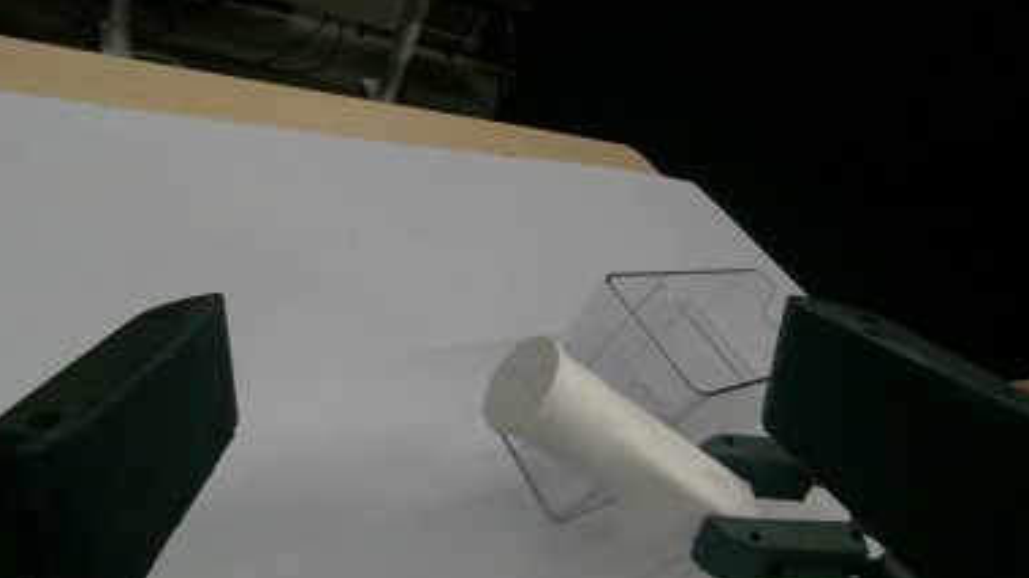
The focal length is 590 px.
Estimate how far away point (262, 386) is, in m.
0.256
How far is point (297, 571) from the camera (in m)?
0.210
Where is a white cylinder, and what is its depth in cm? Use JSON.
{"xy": [555, 405], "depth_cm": 13.6}
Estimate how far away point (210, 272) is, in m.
0.286
